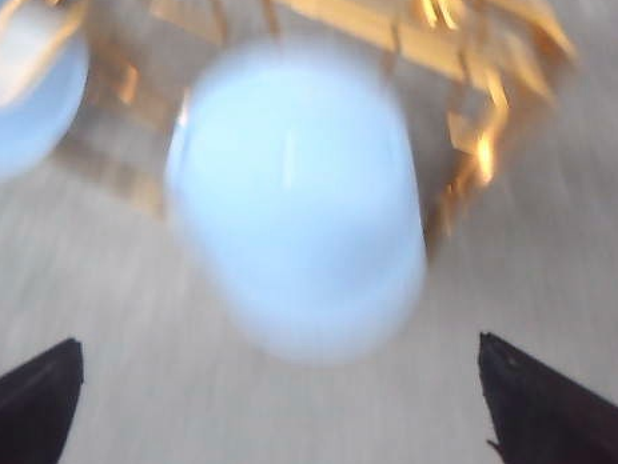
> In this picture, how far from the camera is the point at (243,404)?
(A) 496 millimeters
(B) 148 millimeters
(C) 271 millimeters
C
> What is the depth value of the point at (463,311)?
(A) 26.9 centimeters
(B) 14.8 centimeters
A
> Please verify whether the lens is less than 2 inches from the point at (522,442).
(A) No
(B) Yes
A
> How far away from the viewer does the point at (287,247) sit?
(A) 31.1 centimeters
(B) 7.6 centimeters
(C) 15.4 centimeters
C
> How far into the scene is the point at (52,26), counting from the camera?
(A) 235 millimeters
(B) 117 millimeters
A
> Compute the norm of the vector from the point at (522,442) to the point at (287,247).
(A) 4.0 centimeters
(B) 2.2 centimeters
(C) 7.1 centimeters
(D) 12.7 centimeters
C
